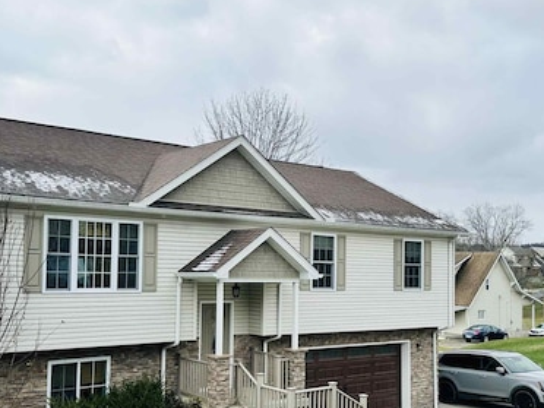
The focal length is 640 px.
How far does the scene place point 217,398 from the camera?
43.4 ft

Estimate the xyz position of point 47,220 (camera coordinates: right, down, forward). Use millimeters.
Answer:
(-4430, 319, 12396)

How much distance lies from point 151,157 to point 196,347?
16.6 feet

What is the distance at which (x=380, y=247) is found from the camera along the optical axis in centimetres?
1815

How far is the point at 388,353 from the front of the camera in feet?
61.9

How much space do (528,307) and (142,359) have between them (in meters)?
58.8

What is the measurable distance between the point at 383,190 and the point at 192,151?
303 inches

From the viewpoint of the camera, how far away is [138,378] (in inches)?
539

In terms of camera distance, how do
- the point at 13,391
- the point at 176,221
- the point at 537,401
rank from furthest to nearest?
the point at 537,401 > the point at 176,221 > the point at 13,391

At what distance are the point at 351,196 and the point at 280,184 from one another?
12.0ft

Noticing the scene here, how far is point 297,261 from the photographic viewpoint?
49.1ft

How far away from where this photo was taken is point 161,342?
13.9 m

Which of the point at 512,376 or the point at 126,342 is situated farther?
the point at 512,376

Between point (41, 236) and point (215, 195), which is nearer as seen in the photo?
point (41, 236)

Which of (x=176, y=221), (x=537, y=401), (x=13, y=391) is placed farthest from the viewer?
(x=537, y=401)

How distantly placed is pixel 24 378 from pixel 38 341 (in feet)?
3.02

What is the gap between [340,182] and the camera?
2028 cm

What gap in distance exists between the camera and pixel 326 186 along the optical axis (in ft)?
63.5

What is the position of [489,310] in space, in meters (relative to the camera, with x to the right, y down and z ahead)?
(16.11, 7.96, 47.37)

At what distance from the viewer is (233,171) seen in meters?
15.6

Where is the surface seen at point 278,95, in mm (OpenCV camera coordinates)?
(321, -5633, 33918)

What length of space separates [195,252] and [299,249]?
10.3 ft

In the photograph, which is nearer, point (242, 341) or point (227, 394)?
point (227, 394)
